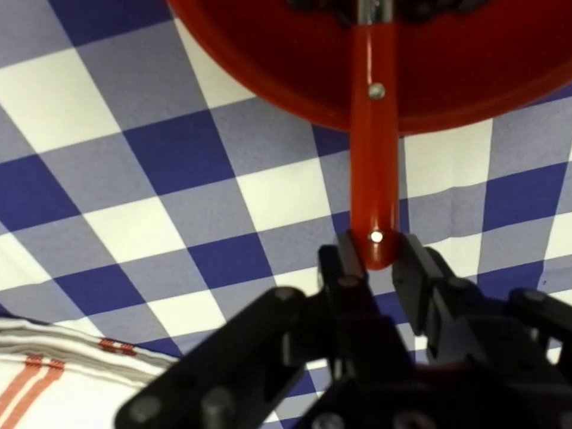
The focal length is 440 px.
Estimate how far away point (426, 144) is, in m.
0.222
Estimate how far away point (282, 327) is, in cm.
10.6
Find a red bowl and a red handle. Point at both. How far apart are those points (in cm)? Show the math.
Red bowl: at (485, 58), depth ≈ 16.2 cm
Red handle: at (374, 134), depth ≈ 15.3 cm
Gap in the image plane ≈ 5.2 cm
Depth gap = 16.2 - 15.3 = 0.9 cm
Straight-line distance = √(gap in the image plane² + depth gap²) = √(5.2² + 0.9²) = 5.3 cm
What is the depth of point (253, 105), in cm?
20.2
